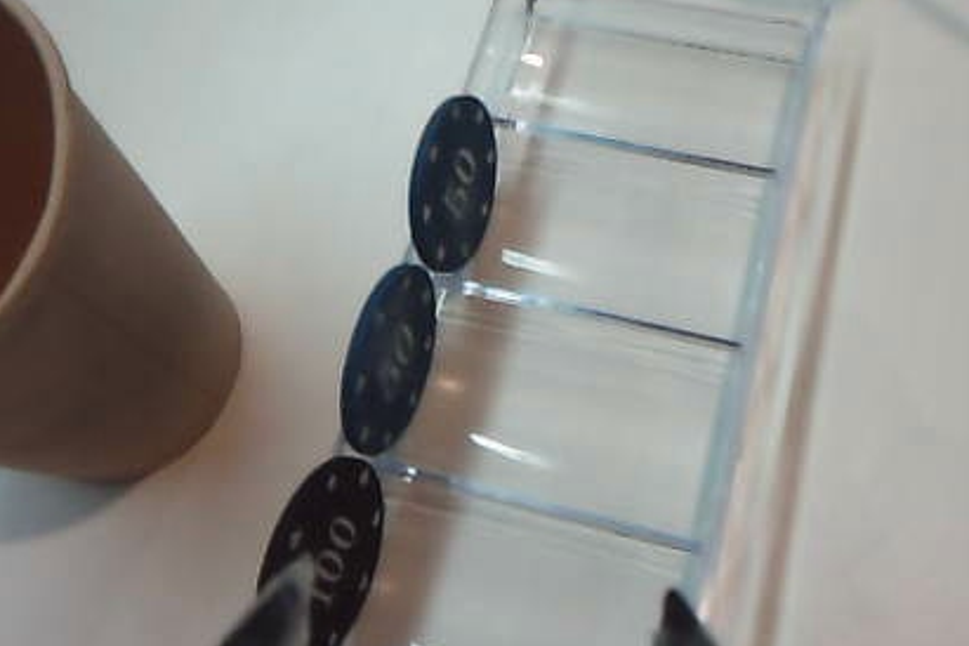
[request] Someone behind the camera has a finger on the blue chip seen at (451, 194). Should I tell them to slide it right or left to reach the tan paper cup?
[reply] left
[request] Suppose the tan paper cup and the blue chip seen at (451, 194) were aligned directly in front of the lens, one behind the other. Which would hide the other, the blue chip seen at (451, 194) or the tan paper cup?
[reply] the tan paper cup
[request] To line the blue chip seen at (451, 194) up vertically with the tan paper cup in the picture, must the blue chip seen at (451, 194) slide to the left?
[reply] yes
[request] With a gradient filter shading the lower part of the frame, which of the tan paper cup or the blue chip seen at (451, 194) receives heavier shading?
[reply] the tan paper cup
[request] If y grows downward from the top of the photo, does the tan paper cup have a bigger y than the blue chip seen at (451, 194)?
[reply] yes
